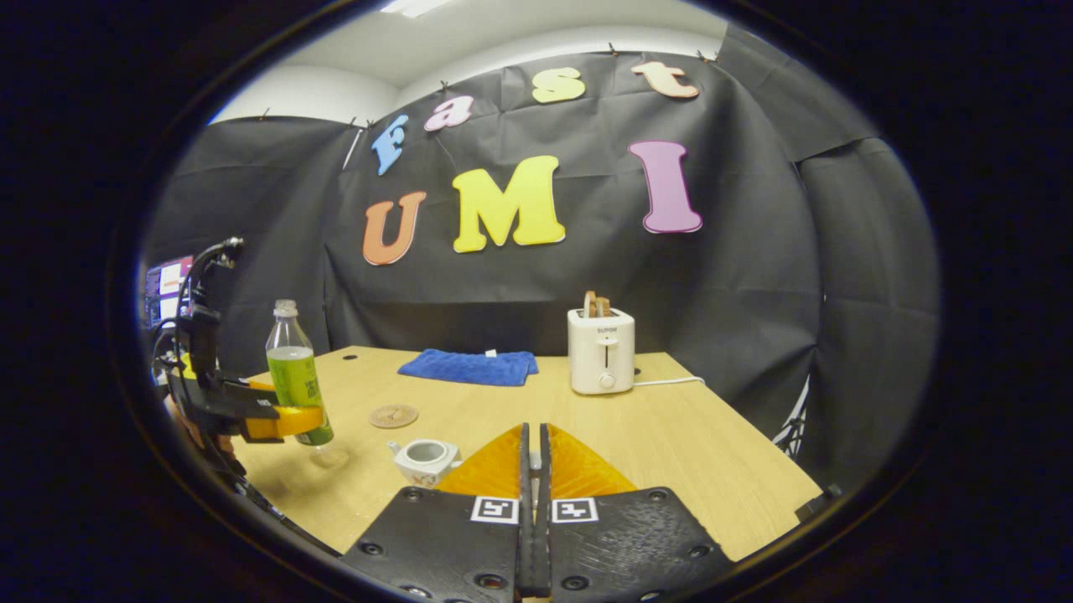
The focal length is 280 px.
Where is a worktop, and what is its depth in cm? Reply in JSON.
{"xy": [671, 435], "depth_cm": 33.6}
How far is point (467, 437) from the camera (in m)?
0.373
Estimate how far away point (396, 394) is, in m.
0.531
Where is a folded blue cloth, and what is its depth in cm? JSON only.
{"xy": [469, 367], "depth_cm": 69.1}
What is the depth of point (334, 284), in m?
1.113
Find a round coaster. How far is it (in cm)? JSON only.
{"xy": [393, 414], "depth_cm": 42.3}
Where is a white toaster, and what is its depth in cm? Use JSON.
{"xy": [600, 349], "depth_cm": 50.5}
